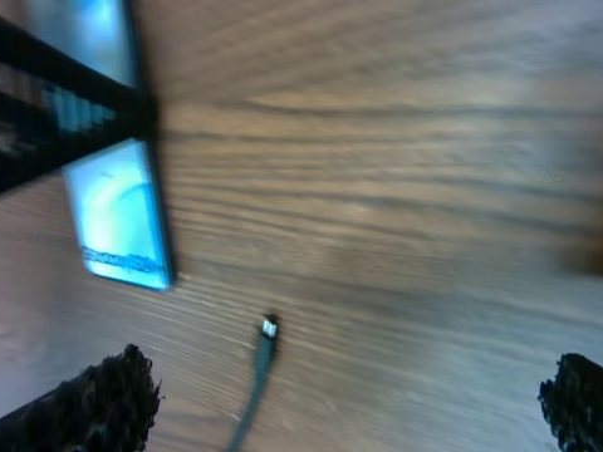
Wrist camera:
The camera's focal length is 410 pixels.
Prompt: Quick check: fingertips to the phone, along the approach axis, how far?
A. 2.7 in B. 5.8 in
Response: B

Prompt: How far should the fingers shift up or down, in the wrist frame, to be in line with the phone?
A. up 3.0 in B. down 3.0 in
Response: A

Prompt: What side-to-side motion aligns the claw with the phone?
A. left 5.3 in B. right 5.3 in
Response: A

